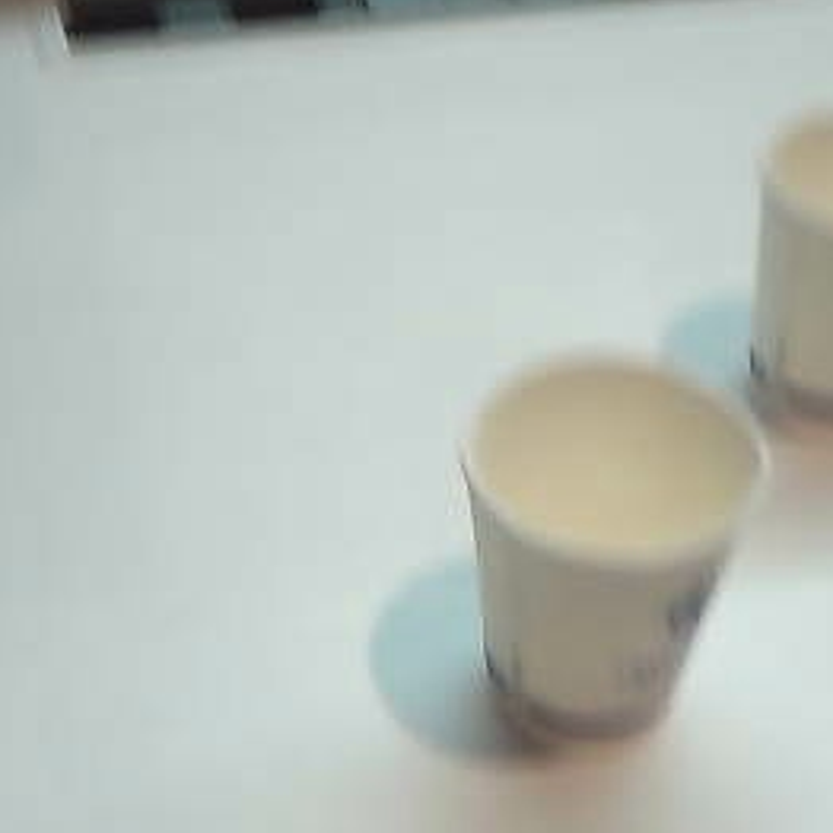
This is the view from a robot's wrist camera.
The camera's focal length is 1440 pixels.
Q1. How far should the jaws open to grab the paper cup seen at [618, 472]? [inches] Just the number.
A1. 2.4

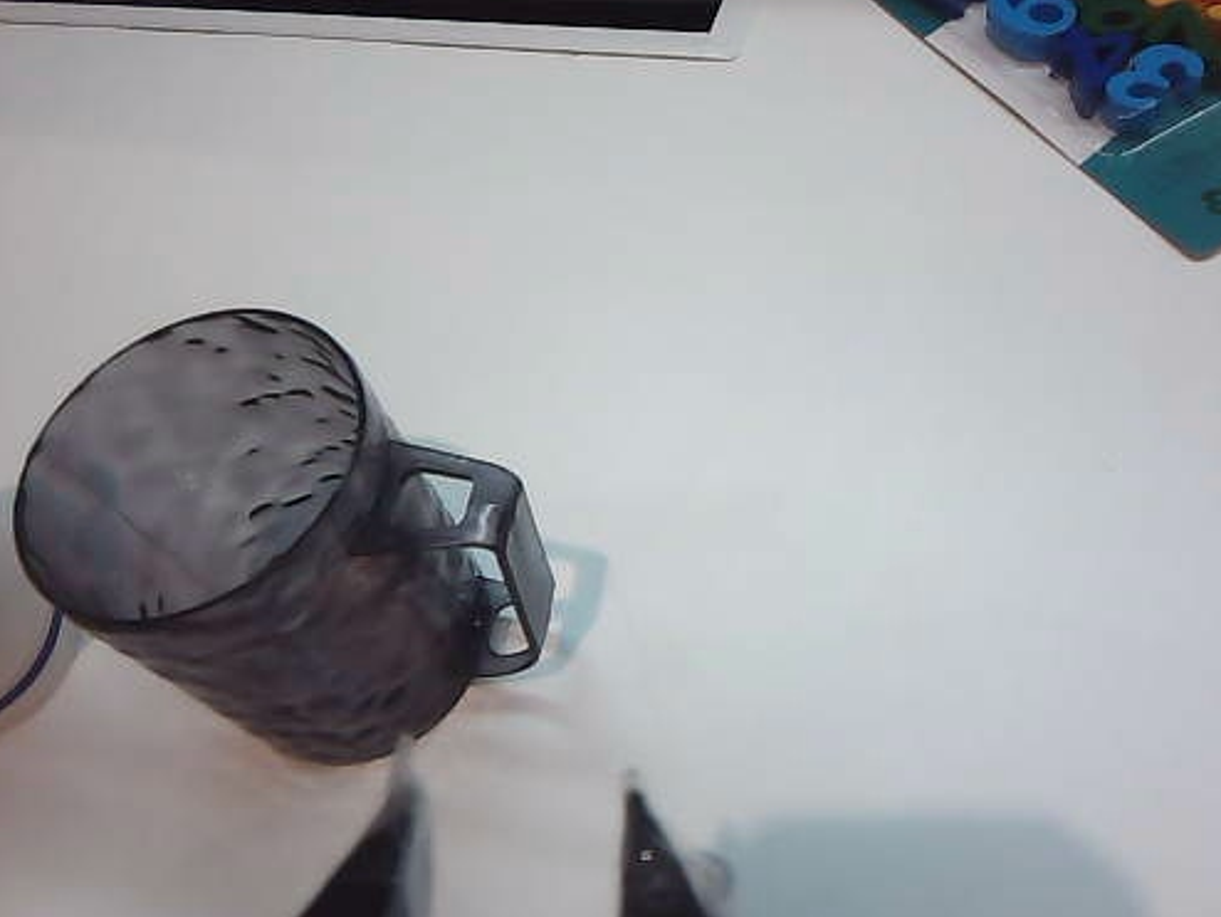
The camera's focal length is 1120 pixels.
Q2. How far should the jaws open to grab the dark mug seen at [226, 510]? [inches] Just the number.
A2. 2.8

